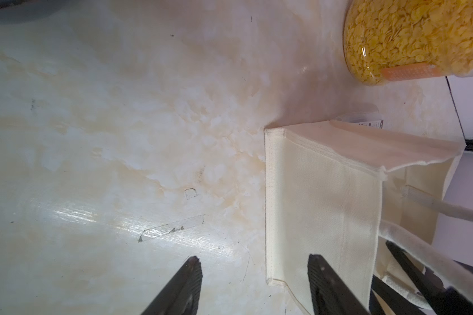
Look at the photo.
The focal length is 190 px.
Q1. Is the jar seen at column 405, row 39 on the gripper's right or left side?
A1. right

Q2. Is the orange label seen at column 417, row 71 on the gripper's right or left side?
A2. right

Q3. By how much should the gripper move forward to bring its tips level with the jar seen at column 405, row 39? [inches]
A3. 7.7

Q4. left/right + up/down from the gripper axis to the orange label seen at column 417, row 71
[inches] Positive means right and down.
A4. [8.3, -3.0]

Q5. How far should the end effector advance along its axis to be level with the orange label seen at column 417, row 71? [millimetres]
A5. 201

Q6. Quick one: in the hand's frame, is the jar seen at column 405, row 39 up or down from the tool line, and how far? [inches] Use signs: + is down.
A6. -4.3

